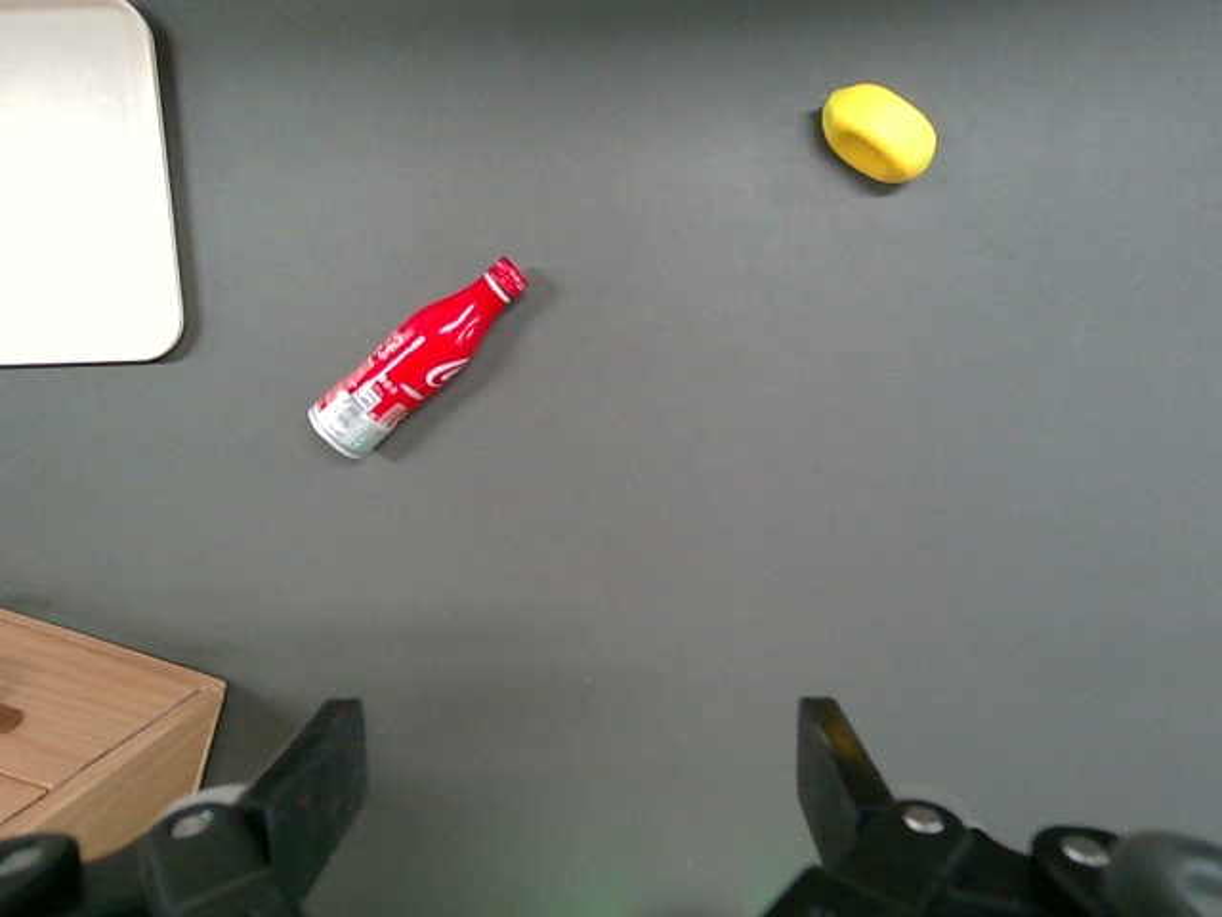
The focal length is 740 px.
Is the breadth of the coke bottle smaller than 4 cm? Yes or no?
No.

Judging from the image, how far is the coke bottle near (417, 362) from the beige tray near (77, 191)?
Straight line: 30.7 cm.

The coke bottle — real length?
It comes to about 19.4 cm.

